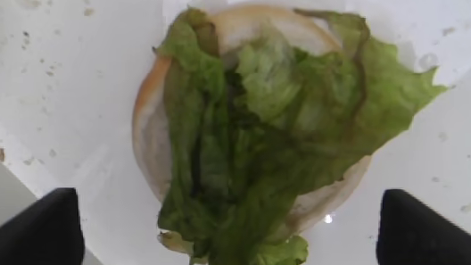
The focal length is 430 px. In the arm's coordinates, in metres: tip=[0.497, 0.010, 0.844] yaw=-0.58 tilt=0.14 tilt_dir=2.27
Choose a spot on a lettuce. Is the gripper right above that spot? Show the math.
Lettuce: pixel (272, 161)
Where the gripper would land: (240, 178)
Gap right in the picture ≈ 0.011 m
Gap up in the picture ≈ 0.006 m
Picture right, in the arm's axes = (cos(yaw), sin(yaw)) = (cos(-0.58), sin(-0.58)) = (0.836, -0.548)
Picture up, in the arm's axes = (-sin(yaw), cos(yaw)) = (0.548, 0.836)
Move = gap right × picture right + gap up × picture up = 0.011 × (0.836, -0.548) + 0.006 × (0.548, 0.836) = (0.012, -0.001) m
Target = tip + move = (0.497, 0.010) + (0.012, -0.001) = (0.509, 0.009) m
Length of the move = √(0.012² + (-0.001)²) = 0.012 m
Lined up (within 0.02 m)? 0.012 < 0.02, so yes
